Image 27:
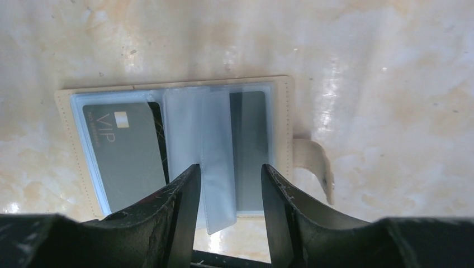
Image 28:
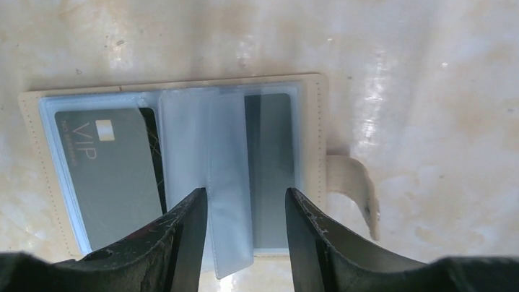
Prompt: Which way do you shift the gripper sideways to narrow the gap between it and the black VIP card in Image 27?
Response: Left.

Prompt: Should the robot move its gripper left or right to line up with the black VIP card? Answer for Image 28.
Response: Left.

